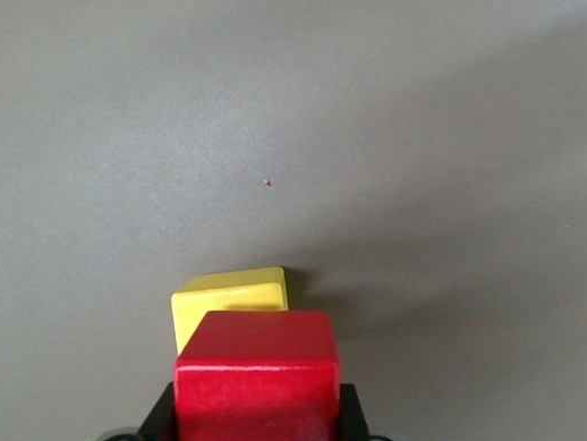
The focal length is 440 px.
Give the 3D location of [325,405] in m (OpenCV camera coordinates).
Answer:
(0.010, 0.056, 0.129)

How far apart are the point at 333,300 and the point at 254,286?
6.1cm

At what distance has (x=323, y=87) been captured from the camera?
22.8 cm

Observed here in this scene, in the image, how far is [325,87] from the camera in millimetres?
228

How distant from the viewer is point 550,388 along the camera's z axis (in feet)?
0.79

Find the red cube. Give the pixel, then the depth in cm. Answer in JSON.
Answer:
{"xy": [255, 405], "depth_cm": 12.9}

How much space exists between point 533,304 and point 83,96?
0.863 feet

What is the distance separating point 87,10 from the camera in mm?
224

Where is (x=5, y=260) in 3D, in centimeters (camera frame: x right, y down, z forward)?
(-15.6, 2.1, 23.3)

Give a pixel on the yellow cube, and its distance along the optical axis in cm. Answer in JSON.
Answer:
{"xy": [231, 299], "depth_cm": 18.9}

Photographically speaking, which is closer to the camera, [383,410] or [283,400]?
[283,400]

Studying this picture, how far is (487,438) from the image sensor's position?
243mm

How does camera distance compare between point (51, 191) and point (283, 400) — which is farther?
point (51, 191)

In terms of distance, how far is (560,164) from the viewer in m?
0.23

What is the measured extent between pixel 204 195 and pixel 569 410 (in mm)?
236

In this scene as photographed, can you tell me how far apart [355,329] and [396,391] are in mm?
43

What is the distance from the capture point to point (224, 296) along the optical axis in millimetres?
189

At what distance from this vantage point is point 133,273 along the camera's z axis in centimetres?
23.4
